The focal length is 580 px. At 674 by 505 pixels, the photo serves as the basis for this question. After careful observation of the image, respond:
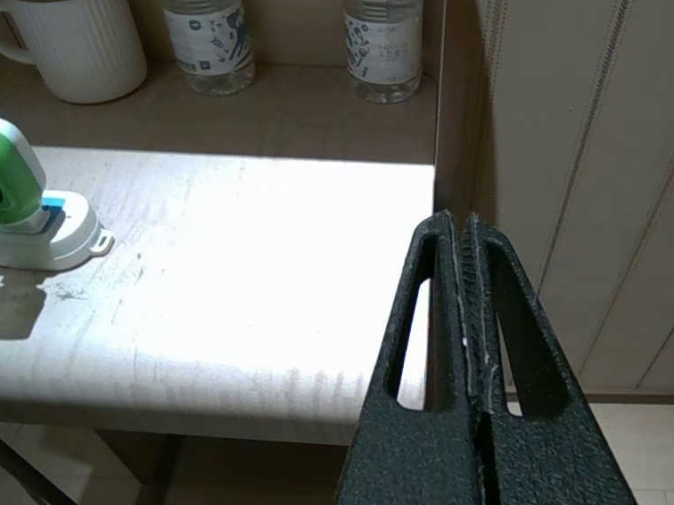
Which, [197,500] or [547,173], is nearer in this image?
[547,173]

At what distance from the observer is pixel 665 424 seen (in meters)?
0.94

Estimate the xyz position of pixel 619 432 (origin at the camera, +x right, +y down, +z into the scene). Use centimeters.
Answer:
(49.0, 31.3, 93.9)

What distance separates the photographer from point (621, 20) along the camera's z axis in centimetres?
50.3

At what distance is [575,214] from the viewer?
708mm

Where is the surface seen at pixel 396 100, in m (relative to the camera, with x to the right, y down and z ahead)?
(0.054, -0.137, 0.512)

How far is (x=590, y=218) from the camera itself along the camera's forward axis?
706 millimetres

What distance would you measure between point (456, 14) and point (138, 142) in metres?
0.29

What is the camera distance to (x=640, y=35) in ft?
1.68

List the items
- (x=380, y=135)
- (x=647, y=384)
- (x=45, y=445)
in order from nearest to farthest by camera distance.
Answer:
(x=380, y=135) < (x=647, y=384) < (x=45, y=445)

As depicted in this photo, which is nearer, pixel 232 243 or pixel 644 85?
pixel 232 243

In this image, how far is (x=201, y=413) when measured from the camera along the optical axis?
0.37 meters

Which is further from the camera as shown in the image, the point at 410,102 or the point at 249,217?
the point at 410,102

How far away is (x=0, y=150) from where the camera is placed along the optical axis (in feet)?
1.16

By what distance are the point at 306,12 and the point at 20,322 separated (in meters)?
0.36

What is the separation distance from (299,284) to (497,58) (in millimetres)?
331

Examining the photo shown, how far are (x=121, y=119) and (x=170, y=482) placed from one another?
2.522 ft

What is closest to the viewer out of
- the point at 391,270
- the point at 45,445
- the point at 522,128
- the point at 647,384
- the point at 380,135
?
the point at 391,270

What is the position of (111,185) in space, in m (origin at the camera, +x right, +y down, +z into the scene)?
(-0.169, -0.051, 0.459)

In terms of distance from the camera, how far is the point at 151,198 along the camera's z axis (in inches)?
17.63

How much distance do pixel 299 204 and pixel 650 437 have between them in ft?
2.72

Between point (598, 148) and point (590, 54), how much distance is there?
0.411 feet

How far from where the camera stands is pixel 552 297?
0.84m
